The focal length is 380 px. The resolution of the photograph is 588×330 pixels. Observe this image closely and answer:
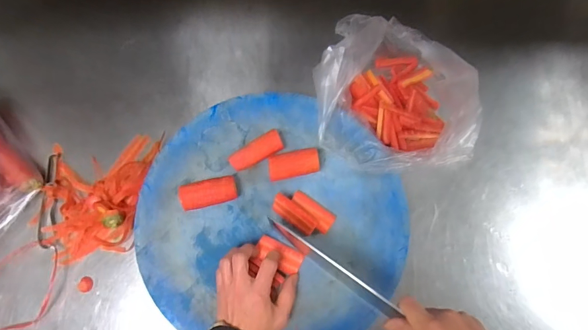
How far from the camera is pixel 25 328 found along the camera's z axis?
0.597 metres

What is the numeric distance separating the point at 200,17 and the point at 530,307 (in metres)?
0.785

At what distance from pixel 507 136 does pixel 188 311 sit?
0.603m

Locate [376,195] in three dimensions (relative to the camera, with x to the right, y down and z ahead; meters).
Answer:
(0.127, 0.047, 0.590)

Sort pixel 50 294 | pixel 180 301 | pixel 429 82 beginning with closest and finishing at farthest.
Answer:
pixel 180 301 < pixel 50 294 < pixel 429 82

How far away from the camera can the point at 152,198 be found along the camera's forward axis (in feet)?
1.931

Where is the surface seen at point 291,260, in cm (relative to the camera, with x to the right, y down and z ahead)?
(-0.4, 13.8, 55.5)

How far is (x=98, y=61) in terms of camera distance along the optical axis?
2.708ft

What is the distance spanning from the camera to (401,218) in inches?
22.71

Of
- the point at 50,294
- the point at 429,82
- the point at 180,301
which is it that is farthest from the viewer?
the point at 429,82

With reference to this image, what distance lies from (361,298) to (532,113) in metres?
0.459

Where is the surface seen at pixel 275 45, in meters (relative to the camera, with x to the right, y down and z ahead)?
(-0.035, -0.230, 0.734)

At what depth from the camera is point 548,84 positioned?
2.307ft

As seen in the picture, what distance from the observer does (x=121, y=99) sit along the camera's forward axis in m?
0.705

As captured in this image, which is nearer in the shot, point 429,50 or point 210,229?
point 210,229

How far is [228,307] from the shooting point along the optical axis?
502mm

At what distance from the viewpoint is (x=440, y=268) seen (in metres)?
0.620

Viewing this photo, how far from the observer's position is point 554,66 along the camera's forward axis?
716 mm

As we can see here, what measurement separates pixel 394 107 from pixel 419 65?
0.120m

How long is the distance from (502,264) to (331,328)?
305 millimetres

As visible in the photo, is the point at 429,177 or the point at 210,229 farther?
the point at 429,177

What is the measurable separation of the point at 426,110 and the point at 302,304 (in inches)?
15.87
